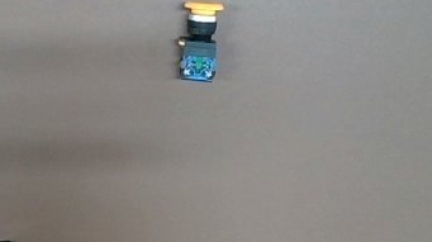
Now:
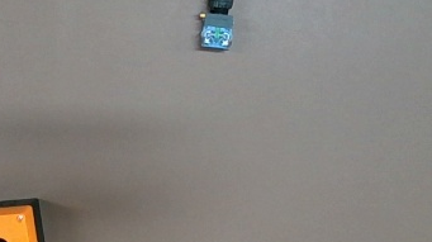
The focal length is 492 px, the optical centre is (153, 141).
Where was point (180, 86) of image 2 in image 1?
[160, 118]
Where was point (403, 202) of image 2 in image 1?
[407, 233]
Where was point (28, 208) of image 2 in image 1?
out of view
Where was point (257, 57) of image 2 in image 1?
[246, 84]
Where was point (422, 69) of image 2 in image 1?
[431, 92]
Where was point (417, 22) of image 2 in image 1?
[427, 40]
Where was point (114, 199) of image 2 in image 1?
[93, 239]
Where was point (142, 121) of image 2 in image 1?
[119, 156]
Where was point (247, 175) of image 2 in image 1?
[237, 211]
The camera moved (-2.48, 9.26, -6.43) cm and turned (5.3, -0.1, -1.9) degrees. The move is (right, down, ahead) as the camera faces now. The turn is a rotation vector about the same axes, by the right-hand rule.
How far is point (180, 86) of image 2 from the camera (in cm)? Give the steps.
Same point in image 1: (160, 118)
Lens distortion: small
With the camera's turn undone = (160, 118) rotated by (-5.3, 0.1, 1.9) degrees = (161, 164)
Disparity in y = 164 - 86 = 78 px
Pixels from centre = 164 - 141 = 23 px
Depth = (focal length * move down - pixels from centre * move ahead) / disparity = (492 * 9.26 - 23 * (-6.43)) / 78 = (4555.92 - (-147.89)) / 78 = 4703.81 / 78 = 60.3 cm
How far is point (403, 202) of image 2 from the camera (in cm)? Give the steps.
Same point in image 1: (407, 233)
Lens distortion: small
With the camera's turn undone = (407, 233) rotated by (-5.3, 0.1, 1.9) degrees = (410, 290)
Disparity in y = 290 - 202 = 88 px
Pixels from centre = 290 - 141 = 149 px
Depth = (focal length * move down - pixels from centre * move ahead) / disparity = (492 * 9.26 - 149 * (-6.43)) / 88 = (4555.92 - (-958.07)) / 88 = 5513.99 / 88 = 62.7 cm
